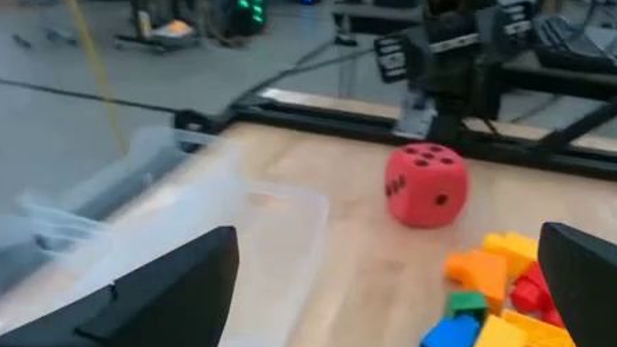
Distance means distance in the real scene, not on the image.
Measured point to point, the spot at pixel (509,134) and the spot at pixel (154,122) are 253.8 cm apart.
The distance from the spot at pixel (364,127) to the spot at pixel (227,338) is 45.0 cm.
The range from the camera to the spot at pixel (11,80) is 355.0 cm.
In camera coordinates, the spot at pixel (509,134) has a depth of 77.7 cm.
